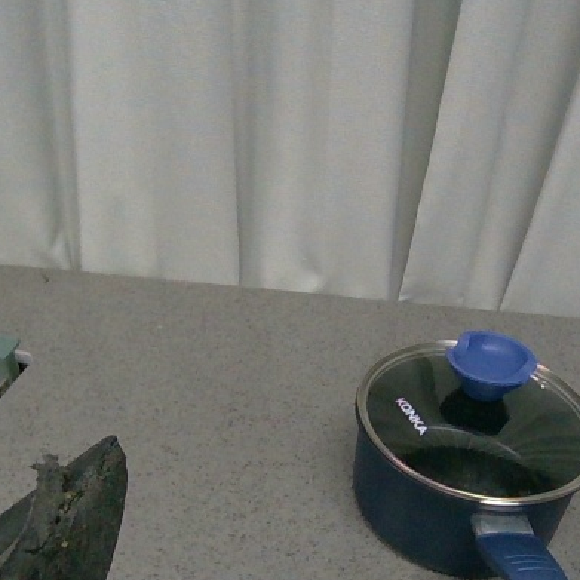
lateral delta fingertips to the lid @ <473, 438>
right by 10 centimetres
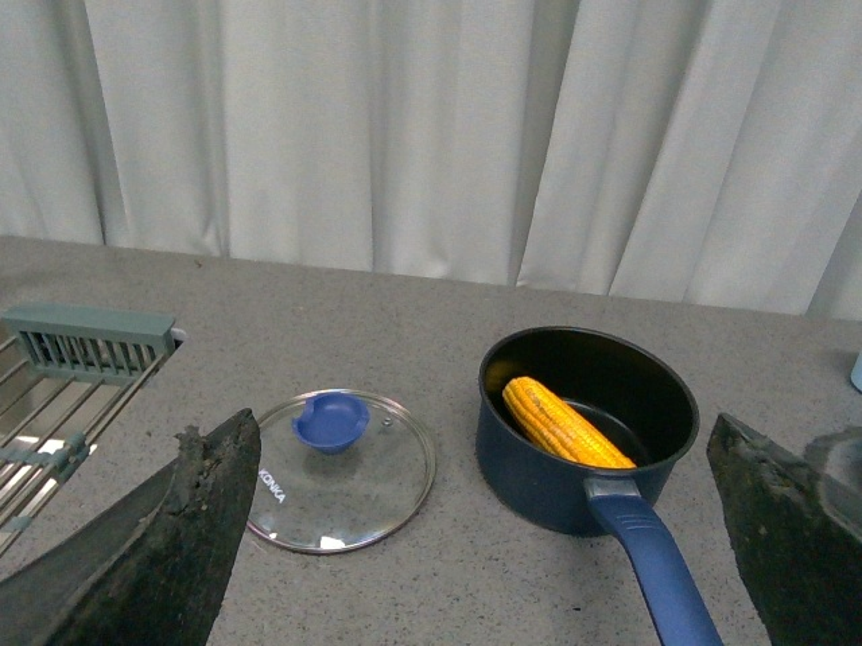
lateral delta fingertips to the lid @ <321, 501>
left by 9 centimetres
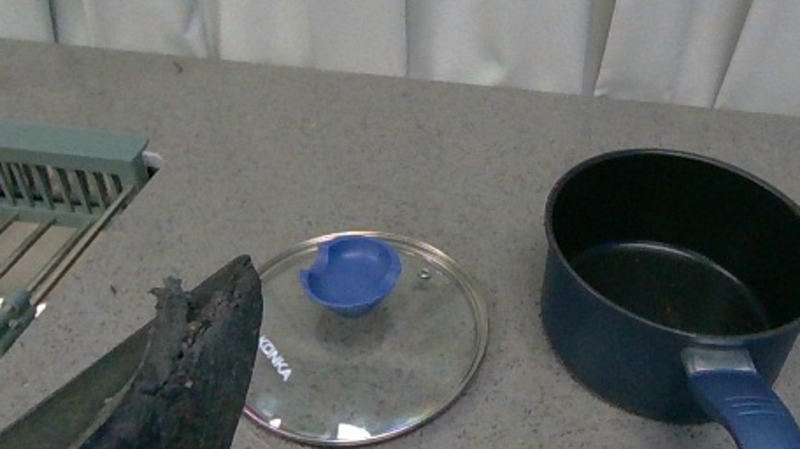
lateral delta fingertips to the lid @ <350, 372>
left by 9 centimetres
